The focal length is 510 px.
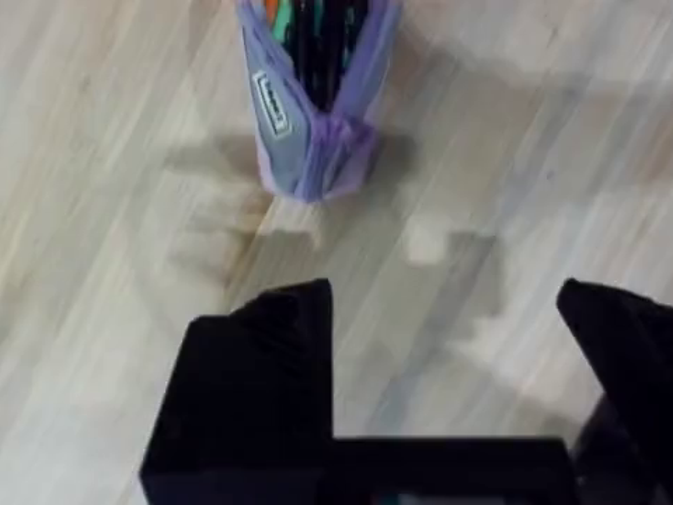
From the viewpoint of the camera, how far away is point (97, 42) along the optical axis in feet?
1.116

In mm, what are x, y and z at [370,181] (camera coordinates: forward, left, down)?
(364, -24, -50)

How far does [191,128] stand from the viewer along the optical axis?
13.83 inches

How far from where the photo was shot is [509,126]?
36.8cm

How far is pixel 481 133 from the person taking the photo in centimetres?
36.7

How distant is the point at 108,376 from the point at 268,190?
17.8 centimetres

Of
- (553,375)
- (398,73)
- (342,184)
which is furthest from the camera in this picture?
(553,375)

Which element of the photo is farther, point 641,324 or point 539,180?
point 539,180

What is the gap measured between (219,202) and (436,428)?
0.232 meters

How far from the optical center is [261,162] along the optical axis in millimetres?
337

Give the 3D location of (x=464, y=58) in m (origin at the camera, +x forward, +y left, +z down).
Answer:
(0.361, -0.090, -0.136)

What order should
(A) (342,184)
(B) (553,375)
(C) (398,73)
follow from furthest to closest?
(B) (553,375) > (C) (398,73) > (A) (342,184)

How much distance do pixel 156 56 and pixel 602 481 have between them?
1.440 ft

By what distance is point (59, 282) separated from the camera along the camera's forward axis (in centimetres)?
35.6

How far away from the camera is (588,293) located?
0.597ft

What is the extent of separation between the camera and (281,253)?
365 millimetres

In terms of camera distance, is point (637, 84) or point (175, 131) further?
point (637, 84)

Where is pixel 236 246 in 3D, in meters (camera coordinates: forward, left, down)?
(0.362, 0.071, -0.004)

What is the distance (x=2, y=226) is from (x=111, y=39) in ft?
0.485

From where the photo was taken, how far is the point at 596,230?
380 millimetres

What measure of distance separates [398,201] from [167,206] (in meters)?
0.163

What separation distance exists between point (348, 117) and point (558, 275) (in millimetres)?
215
